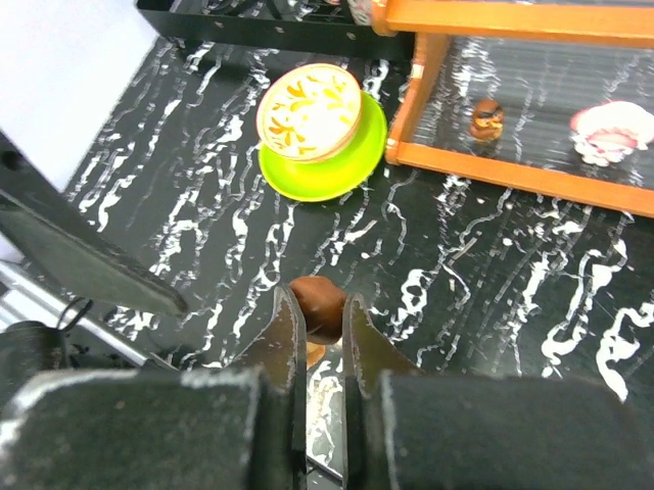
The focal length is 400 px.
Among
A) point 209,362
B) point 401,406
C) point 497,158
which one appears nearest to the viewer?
point 401,406

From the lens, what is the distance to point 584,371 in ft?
1.058

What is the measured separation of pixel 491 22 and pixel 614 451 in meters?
0.301

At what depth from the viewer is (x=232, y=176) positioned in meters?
0.499

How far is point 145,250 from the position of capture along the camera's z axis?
505 mm

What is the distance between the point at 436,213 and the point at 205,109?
35.3cm

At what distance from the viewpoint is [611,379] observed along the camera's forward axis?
315mm

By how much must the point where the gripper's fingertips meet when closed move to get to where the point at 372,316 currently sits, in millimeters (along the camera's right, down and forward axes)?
(42, 46, 241)

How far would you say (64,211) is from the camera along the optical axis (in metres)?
0.147

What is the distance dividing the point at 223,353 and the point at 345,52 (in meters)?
0.374

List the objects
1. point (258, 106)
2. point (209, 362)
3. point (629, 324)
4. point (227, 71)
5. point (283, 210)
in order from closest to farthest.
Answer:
point (629, 324) < point (209, 362) < point (283, 210) < point (258, 106) < point (227, 71)

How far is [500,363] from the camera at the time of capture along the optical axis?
1.125 feet

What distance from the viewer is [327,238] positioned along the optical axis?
0.432 m

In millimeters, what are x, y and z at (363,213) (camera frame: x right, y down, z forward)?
(34, -38, 428)

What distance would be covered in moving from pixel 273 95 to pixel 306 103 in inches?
1.56

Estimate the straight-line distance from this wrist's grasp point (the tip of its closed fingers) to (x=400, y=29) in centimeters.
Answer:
24.3

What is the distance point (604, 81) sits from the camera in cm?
38.9

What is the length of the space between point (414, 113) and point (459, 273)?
0.172 metres

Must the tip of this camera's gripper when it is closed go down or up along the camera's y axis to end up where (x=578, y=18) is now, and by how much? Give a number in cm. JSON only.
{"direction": "up", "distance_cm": 16.3}

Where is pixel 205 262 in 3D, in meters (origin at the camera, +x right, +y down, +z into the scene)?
(-0.147, 0.016, 0.471)

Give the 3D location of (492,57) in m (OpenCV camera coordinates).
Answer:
(0.177, -0.211, 0.437)

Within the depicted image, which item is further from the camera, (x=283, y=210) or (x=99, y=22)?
(x=99, y=22)

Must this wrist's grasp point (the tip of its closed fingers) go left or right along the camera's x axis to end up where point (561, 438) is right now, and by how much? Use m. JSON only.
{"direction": "right", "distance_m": 0.020}

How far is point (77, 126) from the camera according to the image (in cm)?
60.7

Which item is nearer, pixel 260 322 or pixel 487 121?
pixel 487 121

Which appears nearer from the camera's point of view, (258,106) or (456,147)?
(456,147)

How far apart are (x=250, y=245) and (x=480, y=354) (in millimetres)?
267
